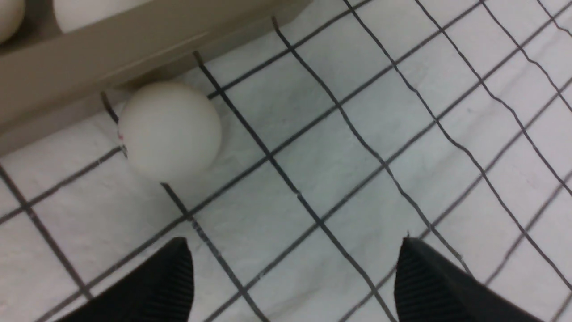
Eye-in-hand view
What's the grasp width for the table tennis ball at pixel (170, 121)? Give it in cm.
It's about 4.0 cm across.
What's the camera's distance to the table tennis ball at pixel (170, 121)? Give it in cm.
15.8 cm, roughly.
